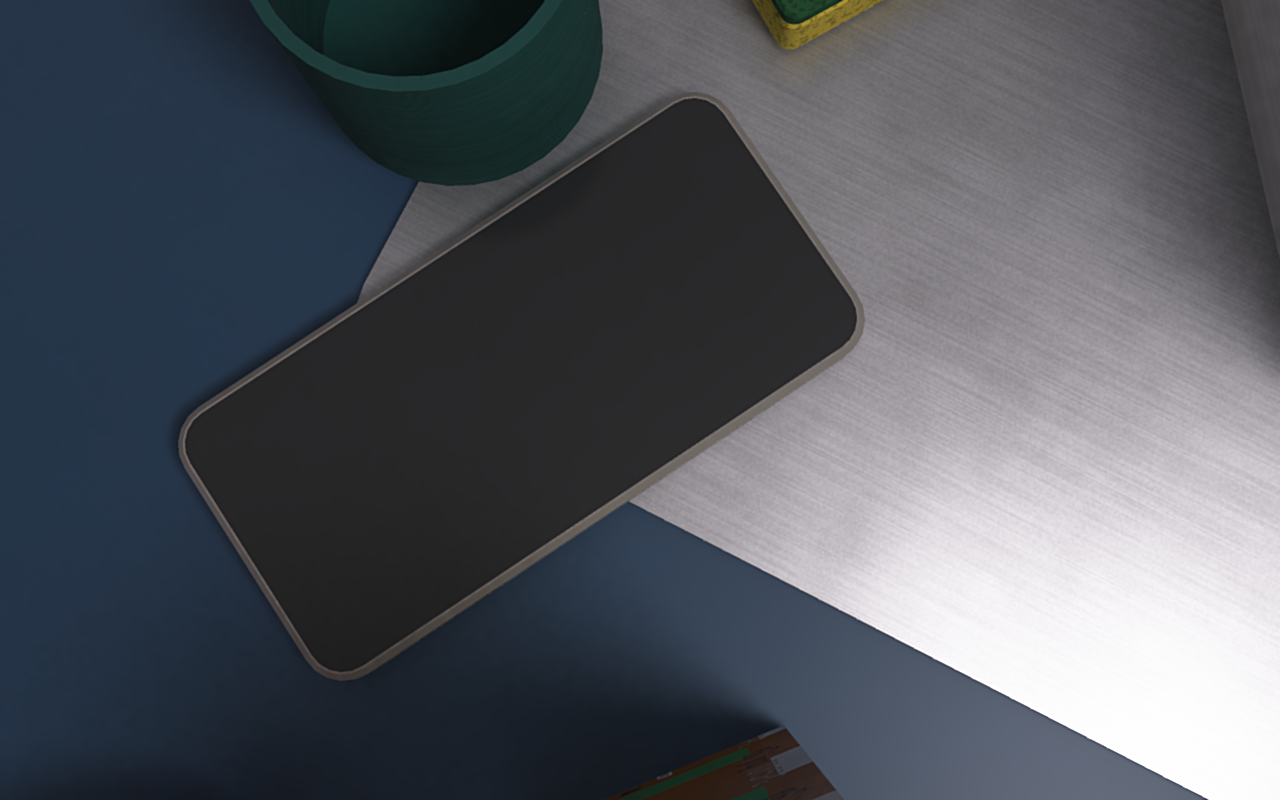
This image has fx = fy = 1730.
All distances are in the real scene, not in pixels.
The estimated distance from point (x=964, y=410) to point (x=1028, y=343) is 22 millimetres.
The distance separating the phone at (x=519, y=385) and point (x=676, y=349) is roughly 38 millimetres.
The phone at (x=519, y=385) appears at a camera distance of 405 millimetres.
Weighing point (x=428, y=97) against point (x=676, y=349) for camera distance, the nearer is point (x=428, y=97).
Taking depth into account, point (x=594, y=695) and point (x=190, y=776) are 97 millimetres apart.
